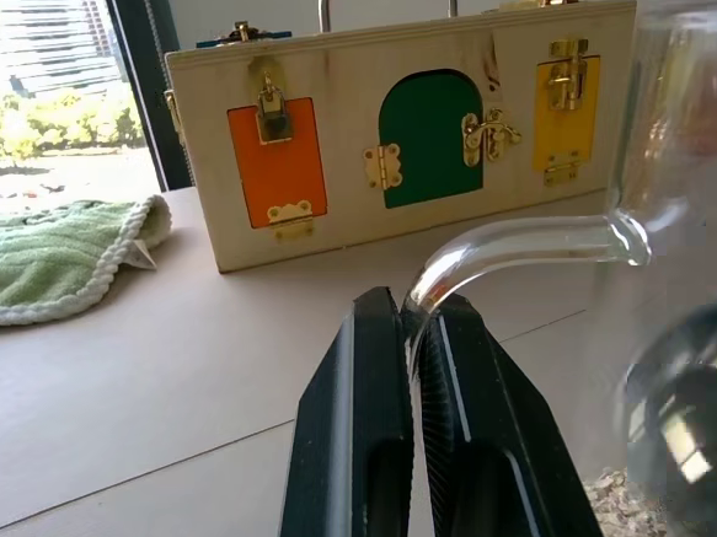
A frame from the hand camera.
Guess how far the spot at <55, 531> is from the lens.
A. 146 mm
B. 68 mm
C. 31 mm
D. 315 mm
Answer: A.
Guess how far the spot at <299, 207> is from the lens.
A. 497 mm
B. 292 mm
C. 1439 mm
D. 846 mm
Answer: B.
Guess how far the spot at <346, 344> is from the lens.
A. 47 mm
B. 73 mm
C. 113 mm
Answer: B.
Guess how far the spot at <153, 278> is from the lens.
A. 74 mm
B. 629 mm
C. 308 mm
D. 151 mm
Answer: C.
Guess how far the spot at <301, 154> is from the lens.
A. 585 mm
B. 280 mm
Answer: B.
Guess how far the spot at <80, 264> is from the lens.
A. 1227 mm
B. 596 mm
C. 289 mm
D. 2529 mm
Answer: C.
